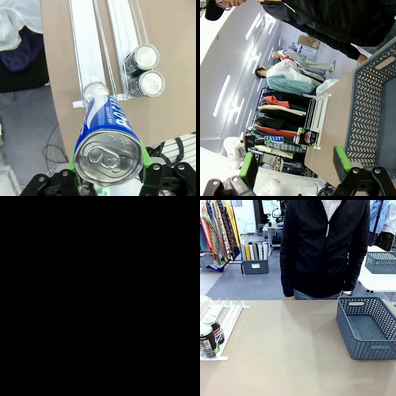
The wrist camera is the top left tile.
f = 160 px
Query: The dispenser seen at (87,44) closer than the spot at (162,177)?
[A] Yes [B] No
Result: [B]
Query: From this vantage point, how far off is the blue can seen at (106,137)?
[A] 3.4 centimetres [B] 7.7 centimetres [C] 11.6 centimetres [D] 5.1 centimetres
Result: [C]
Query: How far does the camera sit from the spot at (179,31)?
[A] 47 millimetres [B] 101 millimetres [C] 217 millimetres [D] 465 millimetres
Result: [D]
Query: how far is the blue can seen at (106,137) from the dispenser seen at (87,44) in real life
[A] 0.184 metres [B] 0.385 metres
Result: [B]
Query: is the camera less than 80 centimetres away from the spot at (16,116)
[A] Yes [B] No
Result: [B]
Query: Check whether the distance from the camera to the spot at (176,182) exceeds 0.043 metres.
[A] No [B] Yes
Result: [B]
